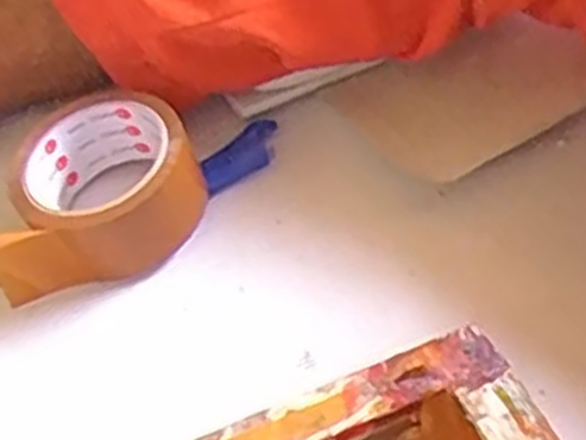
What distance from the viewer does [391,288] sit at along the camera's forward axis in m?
0.510

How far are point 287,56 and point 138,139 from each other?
3.93 inches

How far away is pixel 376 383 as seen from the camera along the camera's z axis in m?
0.432

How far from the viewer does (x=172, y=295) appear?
0.512 meters

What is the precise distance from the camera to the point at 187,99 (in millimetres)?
565

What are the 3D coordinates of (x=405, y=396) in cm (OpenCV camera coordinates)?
(5.0, 7.8, 42.6)

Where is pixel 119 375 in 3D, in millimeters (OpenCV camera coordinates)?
(-88, 78, 498)

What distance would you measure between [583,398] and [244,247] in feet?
0.633

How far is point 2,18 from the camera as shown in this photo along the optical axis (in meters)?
0.575

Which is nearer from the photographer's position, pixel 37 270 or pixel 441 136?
pixel 37 270

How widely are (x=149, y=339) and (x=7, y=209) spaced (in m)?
0.127

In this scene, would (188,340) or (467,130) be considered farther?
(467,130)

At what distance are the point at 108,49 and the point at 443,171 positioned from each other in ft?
0.675

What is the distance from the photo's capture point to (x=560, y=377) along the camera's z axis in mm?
464

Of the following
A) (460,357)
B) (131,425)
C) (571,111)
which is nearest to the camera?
(460,357)

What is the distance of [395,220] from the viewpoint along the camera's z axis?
0.536 m

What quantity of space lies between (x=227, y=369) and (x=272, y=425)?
6.8 centimetres

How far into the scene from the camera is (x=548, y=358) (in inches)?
18.54

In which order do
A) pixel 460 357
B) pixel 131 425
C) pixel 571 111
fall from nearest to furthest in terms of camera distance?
pixel 460 357, pixel 131 425, pixel 571 111

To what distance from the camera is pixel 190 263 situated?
52.2cm

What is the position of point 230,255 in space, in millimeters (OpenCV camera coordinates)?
(-34, 19, 523)

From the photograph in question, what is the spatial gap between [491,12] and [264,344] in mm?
219

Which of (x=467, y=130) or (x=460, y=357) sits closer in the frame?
(x=460, y=357)
